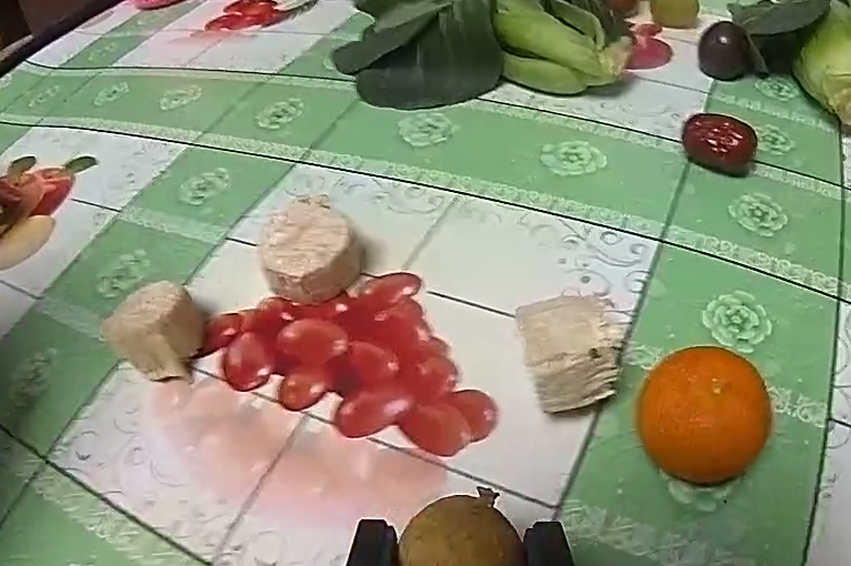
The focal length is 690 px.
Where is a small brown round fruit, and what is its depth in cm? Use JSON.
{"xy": [462, 563], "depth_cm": 10.9}
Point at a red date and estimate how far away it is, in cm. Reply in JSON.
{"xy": [718, 143], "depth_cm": 21.2}
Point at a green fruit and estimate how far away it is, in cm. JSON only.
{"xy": [673, 4], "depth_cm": 29.3}
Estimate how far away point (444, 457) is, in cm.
16.2
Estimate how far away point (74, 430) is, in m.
0.177
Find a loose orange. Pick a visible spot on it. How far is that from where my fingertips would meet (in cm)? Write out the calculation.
Where the fingertips would meet: at (460, 553), depth ≈ 12.9 cm
Loose orange: at (704, 415), depth ≈ 13.8 cm
Ahead = object depth − fingertip depth = 13.8 − 12.9 = 0.9 cm
Right of the fingertips ≈ 5.2 cm
Down from the fingertips ≈ -2.6 cm
Total distance = √(ahead² + right² + down²) = √(0.9² + 5.2² + (-2.6)²) = 5.9 cm
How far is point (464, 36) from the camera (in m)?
0.251
